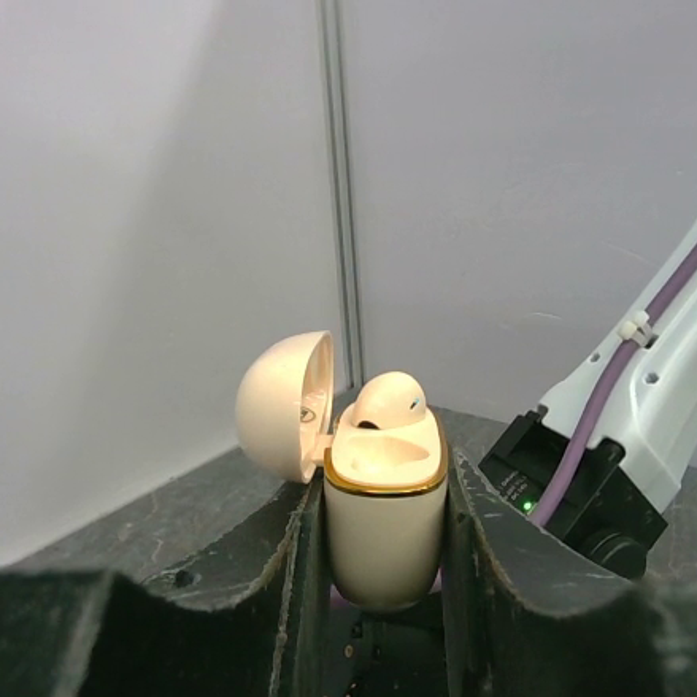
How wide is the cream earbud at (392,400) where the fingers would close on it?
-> 14 millimeters
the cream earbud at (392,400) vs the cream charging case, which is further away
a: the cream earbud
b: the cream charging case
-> a
